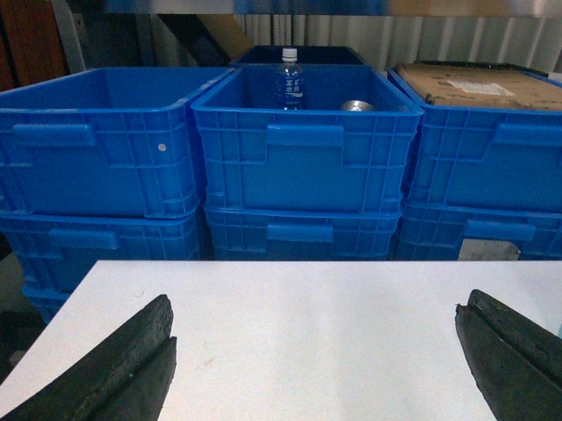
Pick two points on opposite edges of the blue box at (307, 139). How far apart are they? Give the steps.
Real size ≈ 28.8 cm
Edges: (202, 139), (411, 139)
Size in the image = 411 - 202 = 209 px
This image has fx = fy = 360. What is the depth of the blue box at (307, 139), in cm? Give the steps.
Depth = focal length * real size / size in the image = 360 * 28.8 / 209 = 49.6 cm
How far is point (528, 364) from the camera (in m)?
0.079
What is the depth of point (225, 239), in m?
0.581
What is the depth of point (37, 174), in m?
0.492
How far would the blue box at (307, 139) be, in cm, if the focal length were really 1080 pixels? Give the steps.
Depth = focal length * real size / size in the image = 1080 * 28.8 / 209 = 148.8 cm
